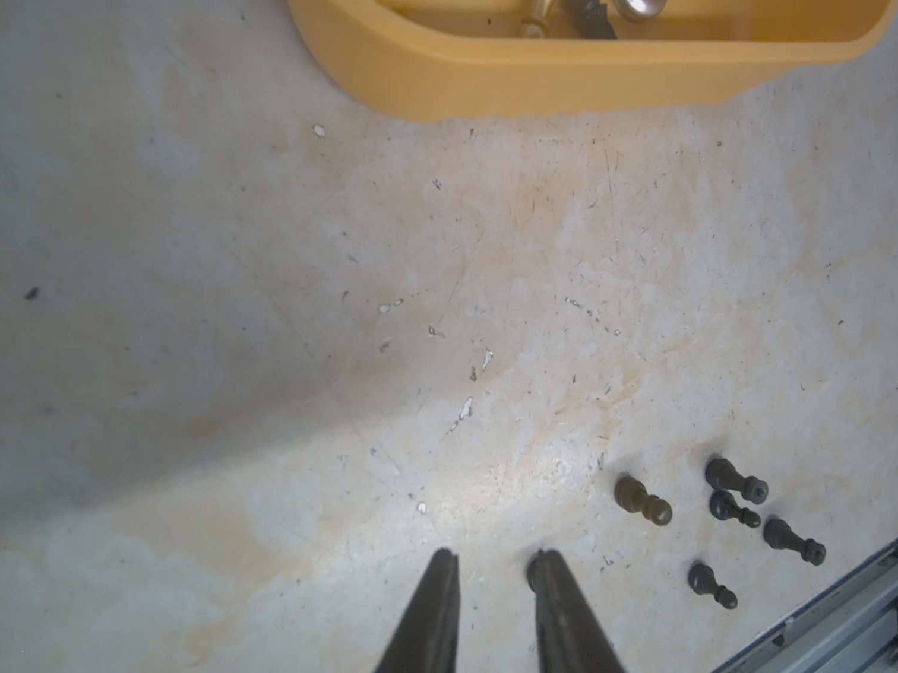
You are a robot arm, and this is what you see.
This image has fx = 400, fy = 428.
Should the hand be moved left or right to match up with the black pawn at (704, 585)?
right
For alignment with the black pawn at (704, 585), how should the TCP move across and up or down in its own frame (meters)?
right: 0.122 meters; down: 0.127 meters
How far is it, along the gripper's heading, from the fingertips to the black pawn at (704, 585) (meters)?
0.074 meters
